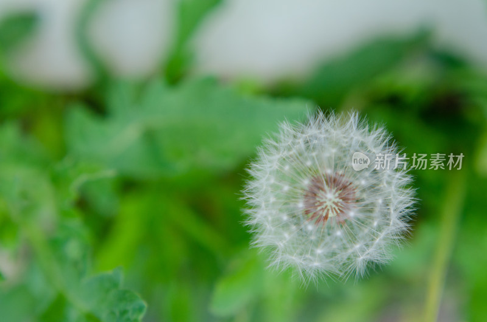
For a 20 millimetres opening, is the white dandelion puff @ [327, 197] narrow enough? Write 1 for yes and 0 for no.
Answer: 0
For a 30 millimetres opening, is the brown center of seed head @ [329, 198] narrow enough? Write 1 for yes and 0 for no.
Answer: 1
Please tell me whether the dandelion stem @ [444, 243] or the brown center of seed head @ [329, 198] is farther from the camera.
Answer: Looks like the dandelion stem.
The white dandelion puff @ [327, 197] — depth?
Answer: Somewhere near 6.3 inches.
